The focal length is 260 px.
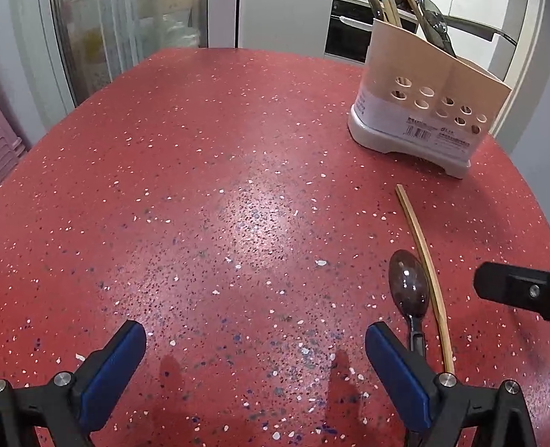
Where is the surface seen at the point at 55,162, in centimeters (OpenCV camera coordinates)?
(-23.5, -7.4, 20.9)

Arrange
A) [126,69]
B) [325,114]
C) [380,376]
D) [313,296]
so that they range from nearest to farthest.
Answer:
[380,376], [313,296], [325,114], [126,69]

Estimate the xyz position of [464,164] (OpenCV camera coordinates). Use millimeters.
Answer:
(217, -72, 241)

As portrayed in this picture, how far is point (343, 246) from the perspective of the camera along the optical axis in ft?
0.565

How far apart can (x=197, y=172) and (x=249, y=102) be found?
0.468ft

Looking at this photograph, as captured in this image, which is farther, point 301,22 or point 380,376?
point 301,22

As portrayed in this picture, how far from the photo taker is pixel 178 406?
0.326ft

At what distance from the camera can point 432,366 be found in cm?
12.2

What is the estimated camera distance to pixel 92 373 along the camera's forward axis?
0.192 ft

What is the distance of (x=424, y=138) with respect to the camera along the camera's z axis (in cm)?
23.1

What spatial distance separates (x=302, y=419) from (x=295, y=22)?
2.069 m

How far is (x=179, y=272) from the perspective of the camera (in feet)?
0.483

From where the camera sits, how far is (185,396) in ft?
0.338

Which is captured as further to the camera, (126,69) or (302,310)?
(126,69)

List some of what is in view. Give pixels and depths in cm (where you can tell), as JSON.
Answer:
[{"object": "glass-door cabinet", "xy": [123, 19]}, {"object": "dark spoon", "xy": [408, 285], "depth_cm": 15.2}, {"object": "single wooden chopstick", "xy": [423, 249], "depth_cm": 17.2}, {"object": "red speckled table", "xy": [209, 168], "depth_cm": 20.9}]

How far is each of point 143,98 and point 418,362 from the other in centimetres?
39.1

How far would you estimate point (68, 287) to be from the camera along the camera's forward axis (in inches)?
5.06

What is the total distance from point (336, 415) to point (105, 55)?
0.941 m
